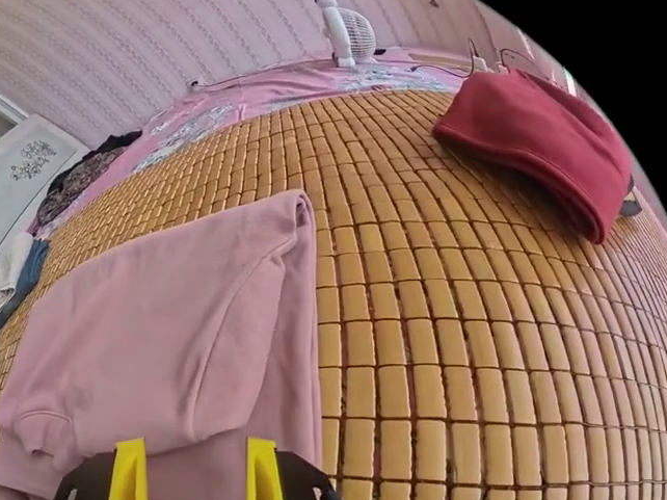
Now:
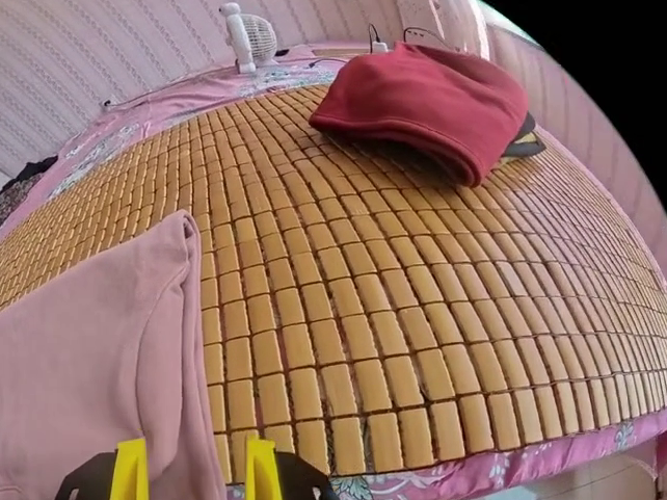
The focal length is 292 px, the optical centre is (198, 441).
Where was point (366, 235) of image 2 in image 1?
[500, 274]
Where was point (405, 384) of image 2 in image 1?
[529, 459]
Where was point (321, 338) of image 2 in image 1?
[453, 386]
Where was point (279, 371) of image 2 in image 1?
[406, 417]
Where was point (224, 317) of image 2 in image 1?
[346, 337]
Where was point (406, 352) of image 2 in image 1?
[533, 423]
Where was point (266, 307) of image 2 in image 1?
[395, 335]
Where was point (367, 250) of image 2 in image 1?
[501, 291]
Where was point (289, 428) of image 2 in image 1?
[406, 486]
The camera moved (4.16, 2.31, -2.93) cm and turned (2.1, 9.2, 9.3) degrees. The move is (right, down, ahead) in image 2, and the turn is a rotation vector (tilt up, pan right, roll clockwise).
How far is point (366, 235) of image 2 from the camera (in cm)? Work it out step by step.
Same point in image 1: (500, 274)
Lens distortion: too large to triangulate
Estimated depth ≈ 19.9 cm
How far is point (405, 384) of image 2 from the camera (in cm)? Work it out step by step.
Same point in image 1: (529, 459)
Lens distortion: too large to triangulate
Estimated depth ≈ 16.8 cm
